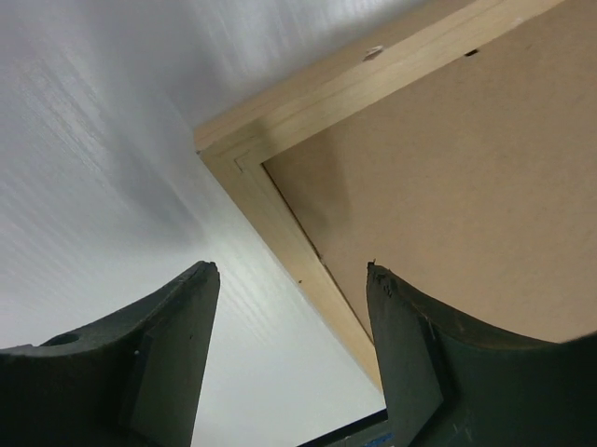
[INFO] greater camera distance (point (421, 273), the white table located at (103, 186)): point (421, 273)
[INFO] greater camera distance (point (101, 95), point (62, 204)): point (62, 204)
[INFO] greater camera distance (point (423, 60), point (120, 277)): point (120, 277)
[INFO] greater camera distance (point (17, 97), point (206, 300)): point (206, 300)
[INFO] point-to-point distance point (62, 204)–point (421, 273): 0.18 m
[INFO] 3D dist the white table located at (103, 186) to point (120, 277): 0.05 m
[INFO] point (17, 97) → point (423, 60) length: 0.12 m
